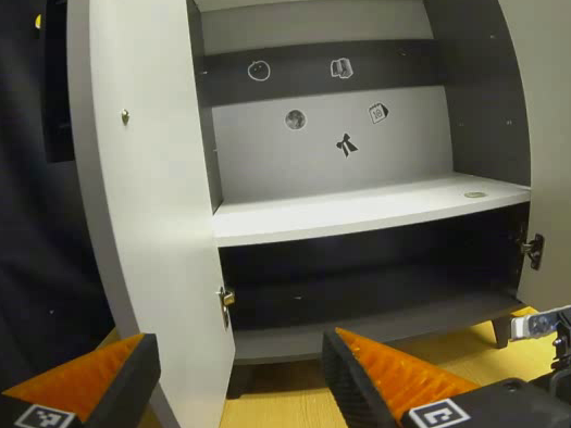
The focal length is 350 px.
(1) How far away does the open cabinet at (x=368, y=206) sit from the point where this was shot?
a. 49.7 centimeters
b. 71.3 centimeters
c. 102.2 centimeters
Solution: a
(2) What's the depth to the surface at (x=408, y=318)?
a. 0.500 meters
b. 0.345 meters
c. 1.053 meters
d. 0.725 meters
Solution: a
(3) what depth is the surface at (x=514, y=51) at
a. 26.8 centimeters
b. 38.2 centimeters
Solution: b
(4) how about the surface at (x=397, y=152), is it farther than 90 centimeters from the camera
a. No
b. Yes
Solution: a
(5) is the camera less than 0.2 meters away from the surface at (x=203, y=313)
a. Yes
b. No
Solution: b
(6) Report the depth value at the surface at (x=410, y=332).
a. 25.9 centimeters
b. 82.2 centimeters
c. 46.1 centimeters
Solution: c
